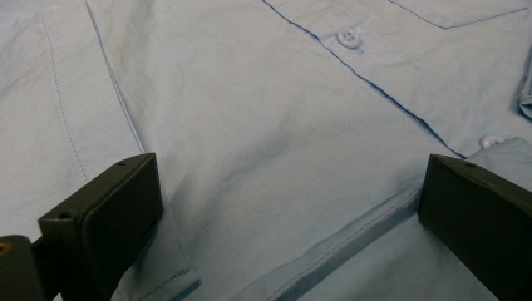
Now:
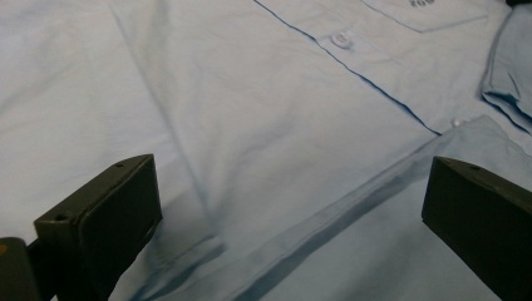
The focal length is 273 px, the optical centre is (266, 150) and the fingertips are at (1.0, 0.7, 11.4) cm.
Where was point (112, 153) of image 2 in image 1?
[75, 173]
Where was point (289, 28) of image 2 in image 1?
[289, 24]
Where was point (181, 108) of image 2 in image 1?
[158, 121]
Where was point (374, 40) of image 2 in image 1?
[388, 39]
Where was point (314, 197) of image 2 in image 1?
[305, 232]
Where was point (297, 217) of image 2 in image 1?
[284, 257]
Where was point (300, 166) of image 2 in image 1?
[292, 194]
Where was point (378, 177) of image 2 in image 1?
[379, 208]
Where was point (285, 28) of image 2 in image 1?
[284, 24]
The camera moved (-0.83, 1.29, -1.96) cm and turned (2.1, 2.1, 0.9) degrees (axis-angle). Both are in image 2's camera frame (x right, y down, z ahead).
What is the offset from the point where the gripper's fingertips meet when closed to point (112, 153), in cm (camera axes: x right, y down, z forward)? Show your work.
Match in image 1: (75, 173)
Lens distortion: small
With the camera's turn undone = (75, 173) rotated by (-2.1, -2.1, -0.9) degrees = (59, 187)
Shift in x = 59 - 112 = -53 px
Pixels from centre = 59 - 266 = -207 px
Depth = (focal length * move right - pixels from centre * move ahead) / shift = (273 * (-0.83) - (-207) * (-1.96)) / (-53) = (-226.59 - 405.72) / (-53) = -632.31 / (-53) = 11.9 cm
Right of the camera = (x - centre x) * depth / focal length = (112 - 266) * 11.9 / 273 = -6.7 cm
Down from the camera = (y - centre y) * depth / focal length = (153 - 150) * 11.9 / 273 = 0.1 cm
From the fingertips = (right, down, depth) - fingertips = (-6.7, 0.1, 11.9) - (1.0, 0.7, 11.4) = (-7.7, -0.6, 0.5) cm
Would the fingertips close on that exact spot? no
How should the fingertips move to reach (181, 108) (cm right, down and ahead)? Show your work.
Match in image 1: (158, 121)
Lens distortion: small
With the camera's turn undone = (158, 121) rotated by (-2.1, -2.1, -0.9) degrees = (146, 133)
Shift in x = 146 - 181 = -35 px
Pixels from centre = 146 - 266 = -120 px
Depth = (focal length * move right - pixels from centre * move ahead) / shift = (273 * (-0.83) - (-120) * (-1.96)) / (-35) = (-226.59 - 235.2) / (-35) = -461.79 / (-35) = 13.2 cm
Right of the camera = (x - centre x) * depth / focal length = (181 - 266) * 13.2 / 273 = -4.1 cm
Down from the camera = (y - centre y) * depth / focal length = (108 - 150) * 13.2 / 273 = -2.0 cm
From the fingertips = (right, down, depth) - fingertips = (-4.1, -2.0, 13.2) - (1.0, 0.7, 11.4) = (-5.1, -2.7, 1.8) cm
Would the fingertips close on that exact spot? no
